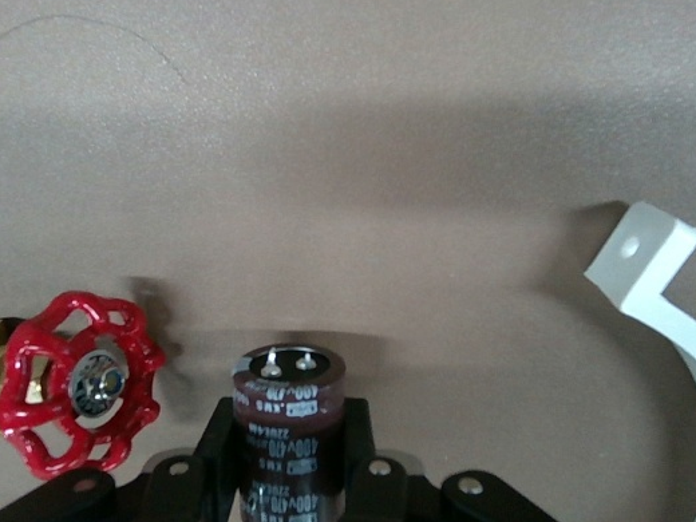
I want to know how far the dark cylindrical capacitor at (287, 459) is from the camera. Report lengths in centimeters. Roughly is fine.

About 13 centimeters

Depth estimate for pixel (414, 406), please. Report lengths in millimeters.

About 169 millimeters

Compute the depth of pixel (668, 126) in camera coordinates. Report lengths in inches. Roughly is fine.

About 6 inches

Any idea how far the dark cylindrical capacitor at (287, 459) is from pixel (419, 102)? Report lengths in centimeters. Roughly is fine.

About 10 centimeters

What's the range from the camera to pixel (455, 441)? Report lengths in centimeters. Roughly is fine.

About 17 centimeters

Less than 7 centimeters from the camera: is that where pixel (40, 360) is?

No

